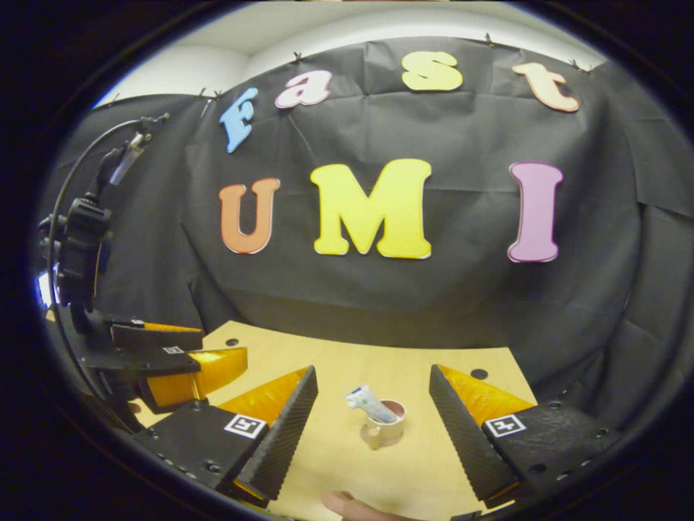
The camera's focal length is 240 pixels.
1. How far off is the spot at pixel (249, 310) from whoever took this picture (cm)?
89.6 centimetres
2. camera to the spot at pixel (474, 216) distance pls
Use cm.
54.2 centimetres
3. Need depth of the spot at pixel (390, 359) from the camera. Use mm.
650 millimetres
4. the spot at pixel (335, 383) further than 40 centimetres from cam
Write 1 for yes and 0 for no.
1
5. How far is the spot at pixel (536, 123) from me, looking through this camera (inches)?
15.7 inches
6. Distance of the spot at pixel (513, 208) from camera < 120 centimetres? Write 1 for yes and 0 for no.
1
